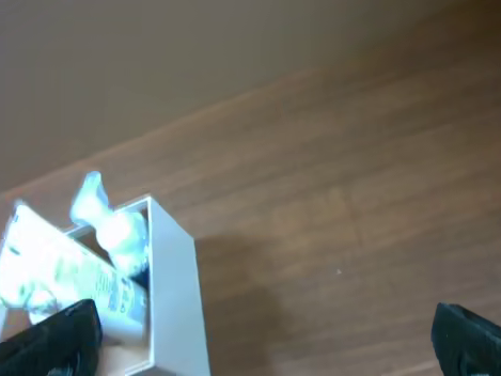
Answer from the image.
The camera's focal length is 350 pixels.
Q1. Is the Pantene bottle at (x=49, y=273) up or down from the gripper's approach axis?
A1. down

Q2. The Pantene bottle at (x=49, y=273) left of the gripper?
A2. yes

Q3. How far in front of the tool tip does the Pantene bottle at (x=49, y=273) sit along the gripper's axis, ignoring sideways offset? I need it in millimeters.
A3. 130 mm

